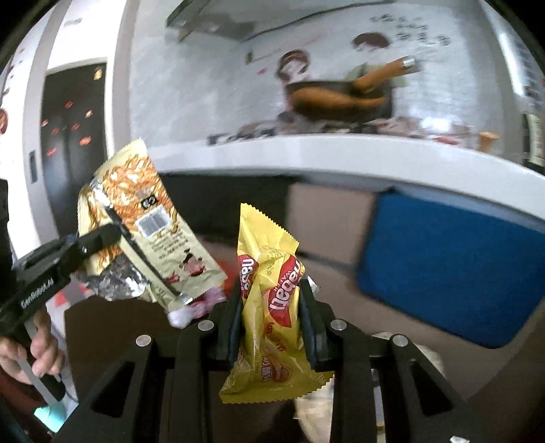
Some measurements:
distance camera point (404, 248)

Looks like 25.6 centimetres.

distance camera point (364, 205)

Looks like 28.5 centimetres.

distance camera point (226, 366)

Looks like 6.6 centimetres.

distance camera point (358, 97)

Looks like 38.7 centimetres.

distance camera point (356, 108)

Looks like 41.2 centimetres.

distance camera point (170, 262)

Looks like 18.0 centimetres.

